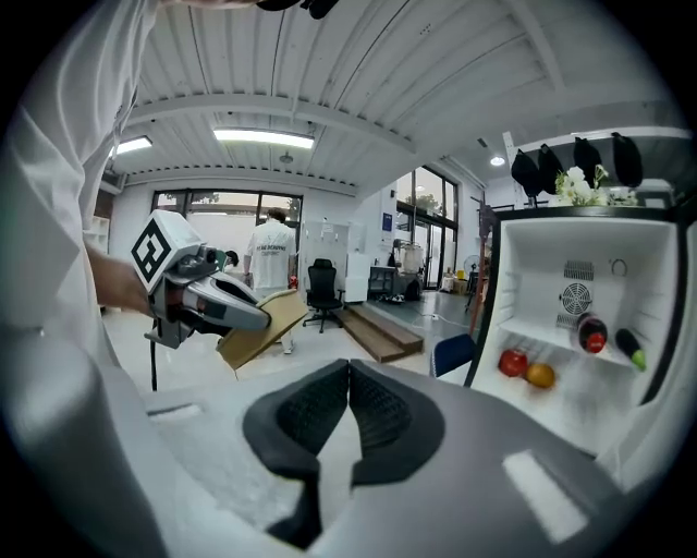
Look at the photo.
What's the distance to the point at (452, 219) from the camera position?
approx. 5.269 m
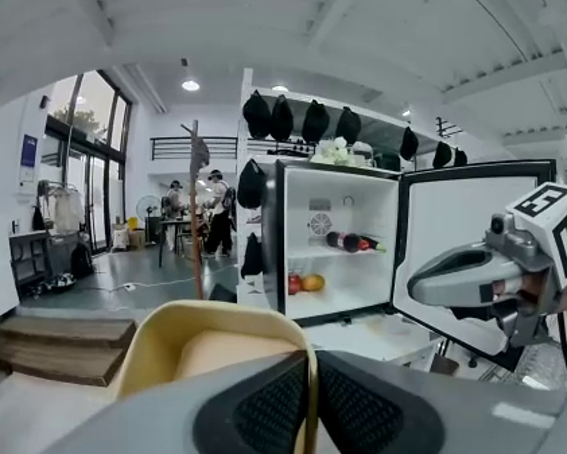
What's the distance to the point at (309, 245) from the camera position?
approx. 0.766 m
